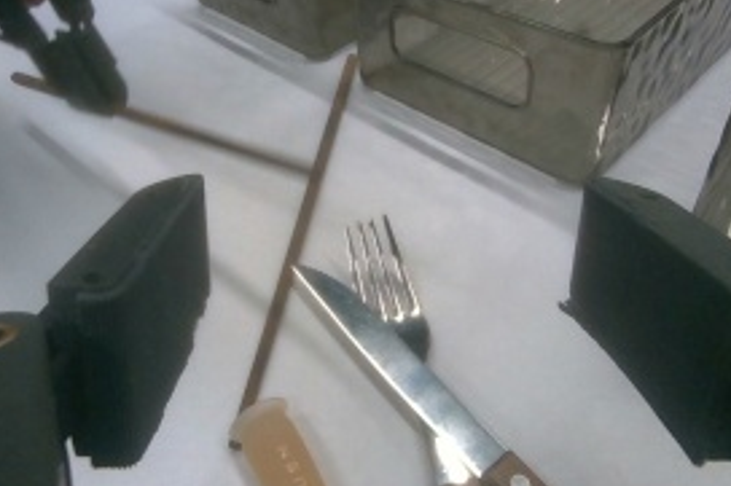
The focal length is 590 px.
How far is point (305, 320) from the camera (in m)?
0.233
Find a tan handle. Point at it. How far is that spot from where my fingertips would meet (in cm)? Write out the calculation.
Where the fingertips would meet: pixel (383, 206), depth ≈ 11.2 cm
Tan handle: pixel (264, 433), depth ≈ 18.3 cm
Forward = object depth − fingertip depth = 18.3 − 11.2 = 7.1 cm
Right of the fingertips ≈ -3.2 cm
Down from the fingertips ≈ 7.6 cm
Distance = √(forward² + right² + down²) = √(7.1² + (-3.2)² + 7.6²) = 10.9 cm
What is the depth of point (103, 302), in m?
0.066
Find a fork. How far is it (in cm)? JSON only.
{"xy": [380, 275], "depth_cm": 24.6}
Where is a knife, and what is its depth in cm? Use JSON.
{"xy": [474, 447], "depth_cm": 18.3}
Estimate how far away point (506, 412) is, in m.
0.198
